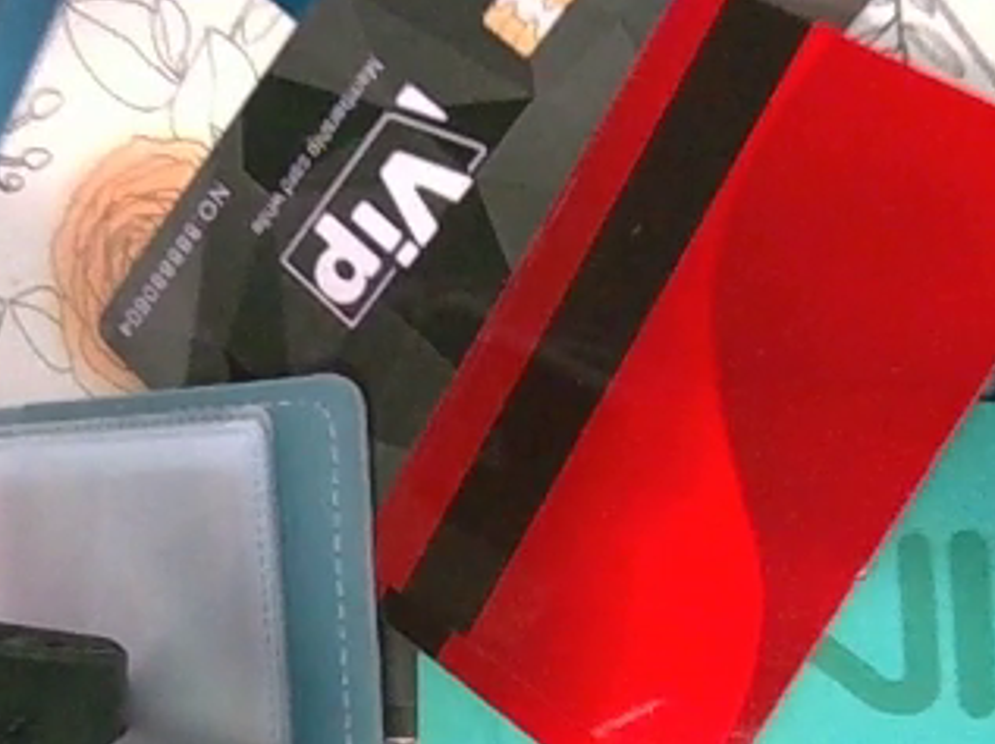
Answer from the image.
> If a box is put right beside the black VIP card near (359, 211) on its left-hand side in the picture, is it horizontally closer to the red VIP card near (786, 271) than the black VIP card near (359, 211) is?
no
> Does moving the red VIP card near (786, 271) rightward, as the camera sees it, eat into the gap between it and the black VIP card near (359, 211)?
no
